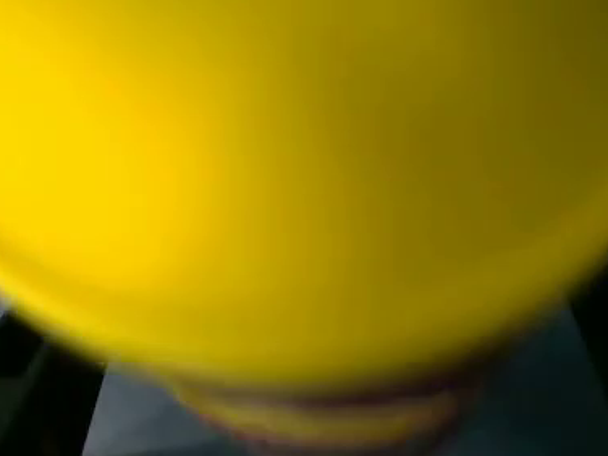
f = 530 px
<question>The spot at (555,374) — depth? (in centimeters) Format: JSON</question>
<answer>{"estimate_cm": 21.8}</answer>
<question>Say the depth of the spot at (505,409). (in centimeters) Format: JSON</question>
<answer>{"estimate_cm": 21.2}</answer>
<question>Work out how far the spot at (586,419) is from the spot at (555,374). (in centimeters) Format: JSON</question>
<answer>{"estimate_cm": 2.0}</answer>
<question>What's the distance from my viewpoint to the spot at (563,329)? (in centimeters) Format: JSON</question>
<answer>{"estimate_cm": 22.9}</answer>
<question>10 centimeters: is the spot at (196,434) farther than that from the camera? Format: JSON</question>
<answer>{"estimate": true}</answer>
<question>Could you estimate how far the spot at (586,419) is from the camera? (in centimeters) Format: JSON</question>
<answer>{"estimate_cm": 20.8}</answer>
